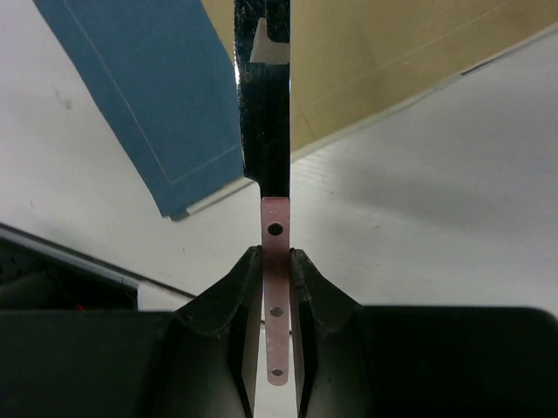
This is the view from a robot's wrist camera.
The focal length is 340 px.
The surface at (x=377, y=129) vs the surface at (x=436, y=46), which is nearer the lens? Tell me briefly.
Looks like the surface at (x=436, y=46).
How far is the surface at (x=436, y=46) from the surface at (x=215, y=128)? Tell me briefly.
~13.5 cm
What's the distance from my viewpoint to the surface at (x=259, y=219)? Tell me briefly.
24.2 cm or so.
distance camera the surface at (x=297, y=99)
Tell me briefly.
I'd say 20.0 cm.
Please report the distance between the lens and the surface at (x=215, y=128). Tell me briefly.
It's roughly 22.5 cm from the lens.
How far from the camera would you say the surface at (x=168, y=69) is? Tell me briefly.
22.1 cm or so.
What's the range from the camera to the surface at (x=409, y=80)? Tell me briefly.
I'd say 17.7 cm.
